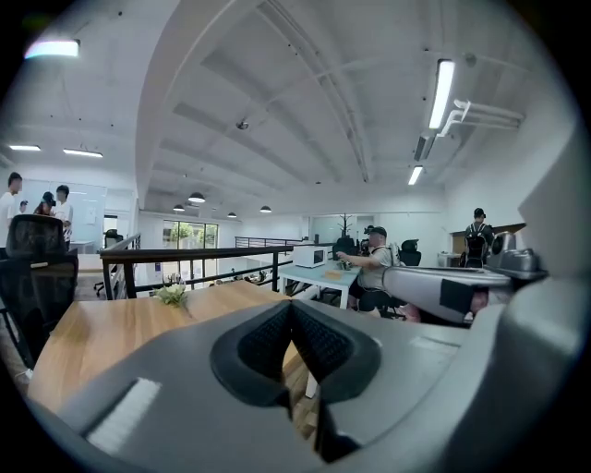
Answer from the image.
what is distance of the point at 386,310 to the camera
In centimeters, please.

158.5 cm.

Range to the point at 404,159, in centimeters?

308.3 cm.

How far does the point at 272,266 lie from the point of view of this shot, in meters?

1.659 m.

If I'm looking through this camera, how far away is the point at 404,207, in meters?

4.270 m.

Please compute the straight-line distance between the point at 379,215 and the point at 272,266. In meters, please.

4.887 m.

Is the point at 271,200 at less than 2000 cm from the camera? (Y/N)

Y.

